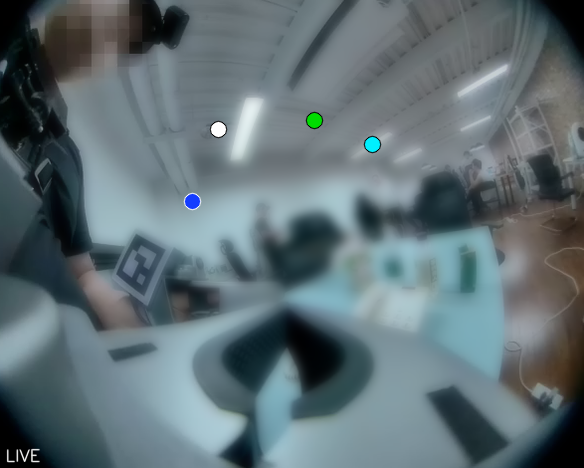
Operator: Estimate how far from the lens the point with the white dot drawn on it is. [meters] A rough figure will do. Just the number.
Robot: 2.0
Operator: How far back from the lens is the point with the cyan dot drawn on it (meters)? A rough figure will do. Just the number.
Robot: 3.2
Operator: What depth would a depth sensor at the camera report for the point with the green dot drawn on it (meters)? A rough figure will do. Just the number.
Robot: 2.6
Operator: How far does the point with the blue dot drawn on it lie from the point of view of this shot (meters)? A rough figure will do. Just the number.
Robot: 2.6
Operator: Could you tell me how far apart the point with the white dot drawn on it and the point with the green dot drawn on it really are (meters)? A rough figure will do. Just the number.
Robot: 1.9
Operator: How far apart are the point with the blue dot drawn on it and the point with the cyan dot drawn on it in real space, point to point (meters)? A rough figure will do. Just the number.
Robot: 4.4
